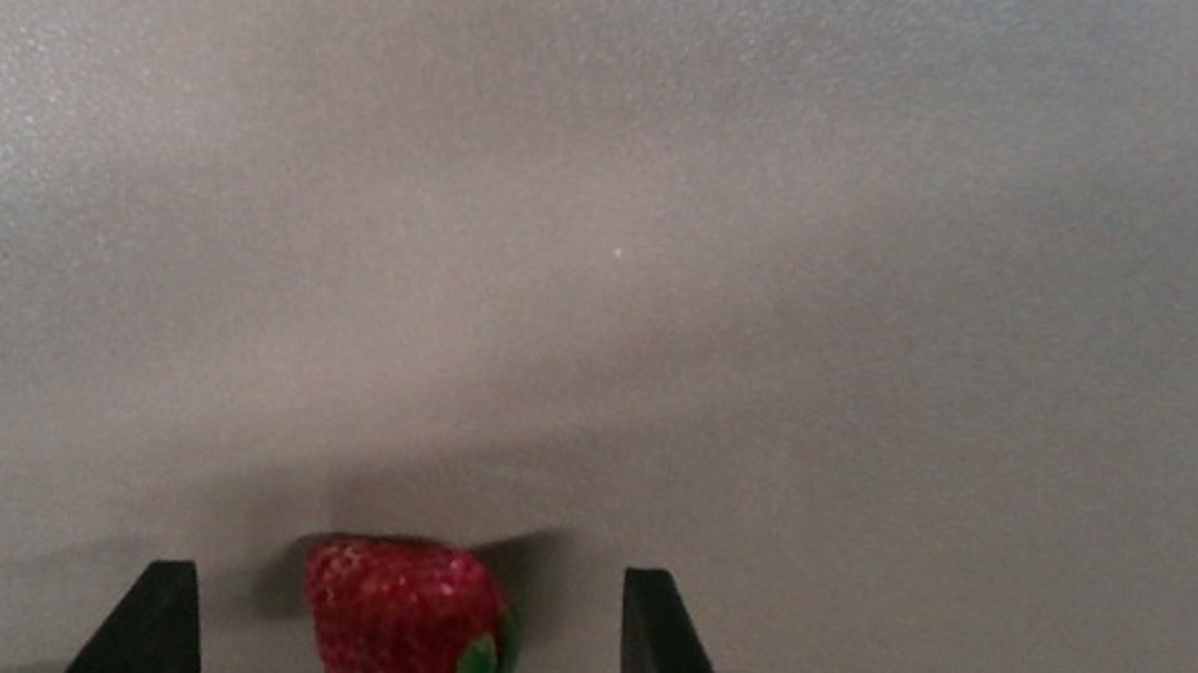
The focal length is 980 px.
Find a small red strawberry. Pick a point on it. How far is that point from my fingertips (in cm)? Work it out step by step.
Where the fingertips would meet: at (408, 642), depth: about 16.4 cm
Small red strawberry: at (415, 616), depth: about 15.2 cm
Forward = object depth - fingertip depth = 15.2 - 16.4 = -1.2 cm
Right of the fingertips: about 0.2 cm
Down from the fingertips: about -0.9 cm
Total distance = sqrt(forward^2 + right^2 + down^2) = sqrt((-1.2)^2 + 0.2^2 + (-0.9)^2) = 1.5 cm
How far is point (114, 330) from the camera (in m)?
0.16
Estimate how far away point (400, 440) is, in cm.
16.4
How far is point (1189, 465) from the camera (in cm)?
17.6
